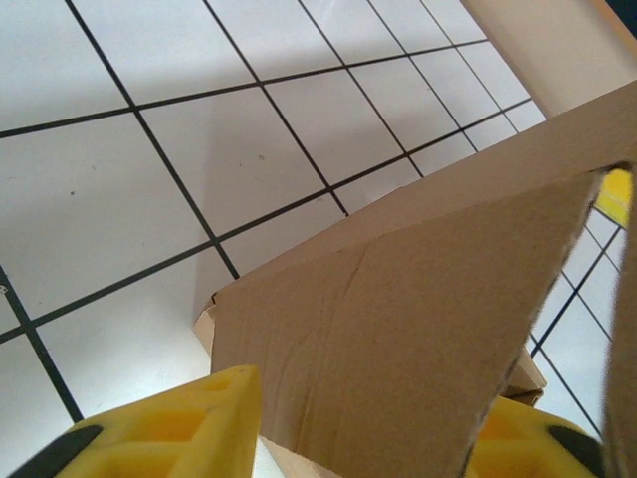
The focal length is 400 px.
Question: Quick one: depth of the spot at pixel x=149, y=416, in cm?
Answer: Roughly 6.9 cm

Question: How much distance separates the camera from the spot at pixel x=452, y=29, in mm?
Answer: Roughly 497 mm

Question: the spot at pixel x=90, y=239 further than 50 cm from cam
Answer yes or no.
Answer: No

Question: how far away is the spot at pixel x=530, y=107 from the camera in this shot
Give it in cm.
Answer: Roughly 51.2 cm

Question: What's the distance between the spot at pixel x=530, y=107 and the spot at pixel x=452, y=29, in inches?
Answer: Roughly 5.6 in

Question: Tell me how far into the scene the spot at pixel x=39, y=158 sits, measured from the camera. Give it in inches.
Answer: Roughly 8.2 in

